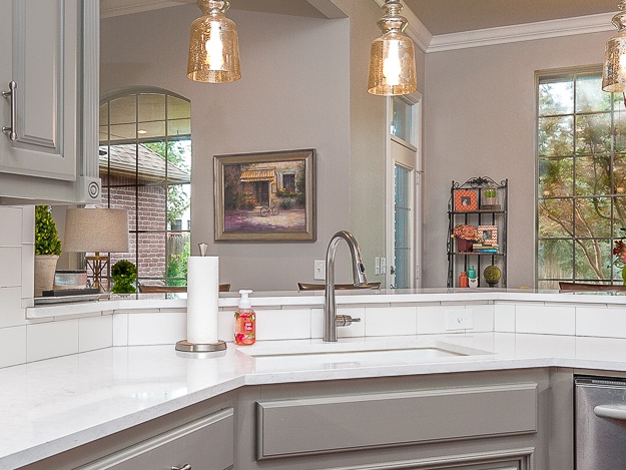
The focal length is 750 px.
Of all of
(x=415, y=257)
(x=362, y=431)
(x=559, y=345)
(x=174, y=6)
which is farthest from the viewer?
(x=415, y=257)

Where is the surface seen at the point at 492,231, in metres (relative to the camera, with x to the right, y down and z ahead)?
(1.42, -0.02, 6.05)

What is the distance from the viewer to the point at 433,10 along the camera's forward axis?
5568mm

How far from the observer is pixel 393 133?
5.59 metres

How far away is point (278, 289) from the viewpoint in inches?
193

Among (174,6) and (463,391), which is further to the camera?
(174,6)

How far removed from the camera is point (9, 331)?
1.98 m

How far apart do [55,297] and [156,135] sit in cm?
326

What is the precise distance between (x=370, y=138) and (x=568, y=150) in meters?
1.83

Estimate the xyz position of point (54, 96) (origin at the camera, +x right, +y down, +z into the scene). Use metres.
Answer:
(-0.62, -0.33, 1.77)

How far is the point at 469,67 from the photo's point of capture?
6.22m

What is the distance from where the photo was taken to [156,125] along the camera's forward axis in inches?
208

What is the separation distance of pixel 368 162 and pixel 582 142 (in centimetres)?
196

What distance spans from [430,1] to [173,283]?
106 inches

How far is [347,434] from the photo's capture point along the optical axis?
1949mm

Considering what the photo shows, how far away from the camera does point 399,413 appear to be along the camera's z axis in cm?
201

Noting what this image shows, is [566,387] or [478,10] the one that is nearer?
[566,387]

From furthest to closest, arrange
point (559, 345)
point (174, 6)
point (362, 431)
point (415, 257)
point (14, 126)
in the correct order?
point (415, 257) → point (174, 6) → point (559, 345) → point (362, 431) → point (14, 126)

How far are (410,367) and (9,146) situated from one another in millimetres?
1145

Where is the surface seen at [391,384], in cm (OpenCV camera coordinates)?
(21, 40, 202)

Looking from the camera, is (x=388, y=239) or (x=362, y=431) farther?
(x=388, y=239)

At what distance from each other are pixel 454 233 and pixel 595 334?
136 inches

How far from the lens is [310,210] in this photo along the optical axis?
15.6ft
